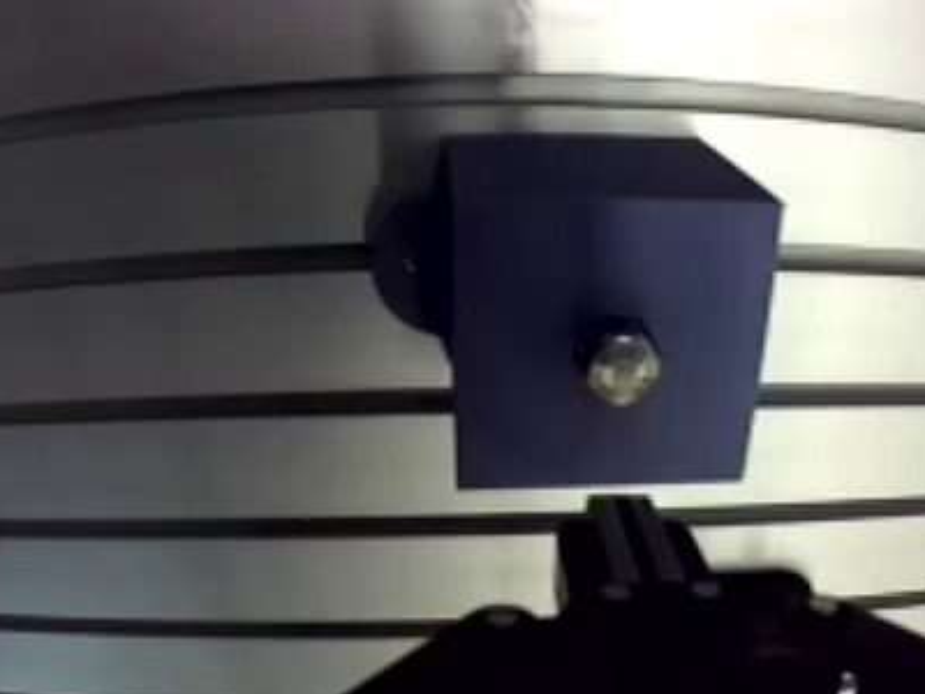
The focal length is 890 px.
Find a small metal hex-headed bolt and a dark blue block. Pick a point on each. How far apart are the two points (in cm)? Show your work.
Small metal hex-headed bolt: pixel (627, 364), depth ≈ 19.5 cm
Dark blue block: pixel (616, 230), depth ≈ 18.6 cm
Gap across the image ≈ 2.9 cm
Depth gap = 19.5 - 18.6 = 0.9 cm
Distance = sqrt(gap across the image^2 + depth gap^2) = sqrt(2.9^2 + 0.9^2) = 3.0 cm
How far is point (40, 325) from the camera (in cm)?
26.8
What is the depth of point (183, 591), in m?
0.327
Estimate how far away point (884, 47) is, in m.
0.227
